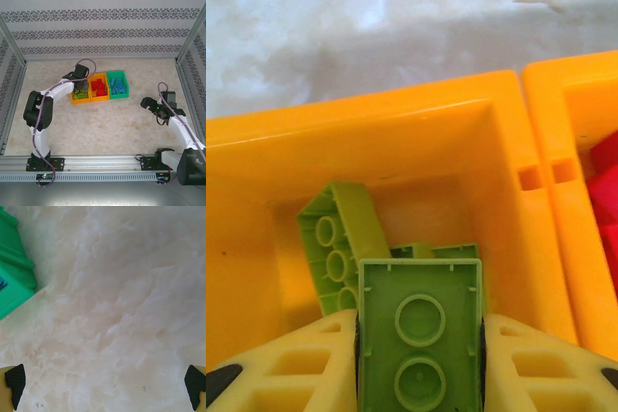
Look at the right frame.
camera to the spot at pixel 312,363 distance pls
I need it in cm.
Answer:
About 7.2 centimeters
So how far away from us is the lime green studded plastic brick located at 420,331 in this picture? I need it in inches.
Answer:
About 3.2 inches
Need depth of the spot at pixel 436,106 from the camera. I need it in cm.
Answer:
About 10.1 centimeters
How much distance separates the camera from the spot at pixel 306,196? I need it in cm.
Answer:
About 16.3 centimeters
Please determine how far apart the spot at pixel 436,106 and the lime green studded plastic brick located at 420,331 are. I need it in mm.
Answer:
About 64 millimeters
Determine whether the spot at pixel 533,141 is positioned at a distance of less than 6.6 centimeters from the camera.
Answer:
No
